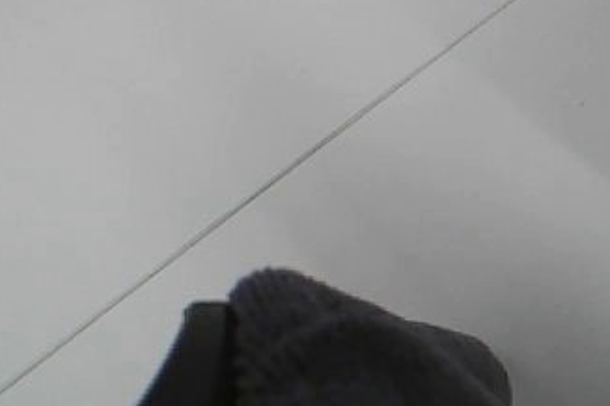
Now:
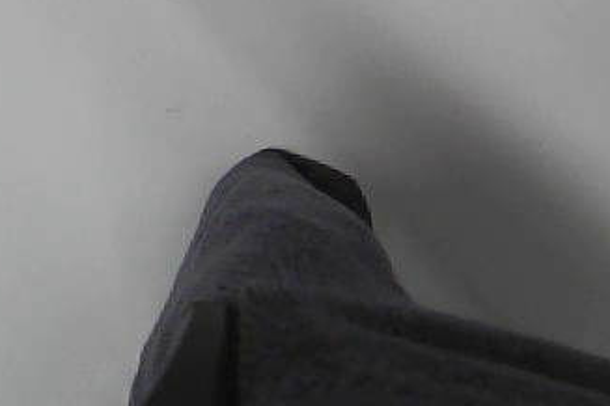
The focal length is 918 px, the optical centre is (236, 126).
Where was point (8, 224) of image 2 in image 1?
out of view
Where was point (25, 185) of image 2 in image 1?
out of view
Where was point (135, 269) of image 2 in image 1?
out of view
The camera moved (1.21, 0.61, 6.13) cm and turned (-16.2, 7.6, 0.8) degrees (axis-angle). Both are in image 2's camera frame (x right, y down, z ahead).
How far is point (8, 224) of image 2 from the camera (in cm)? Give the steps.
In image 1: out of view, so can't triangulate
Depth by eye ~ 46.1 cm
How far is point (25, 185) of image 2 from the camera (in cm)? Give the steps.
In image 1: out of view, so can't triangulate
Depth by eye ~ 46.5 cm
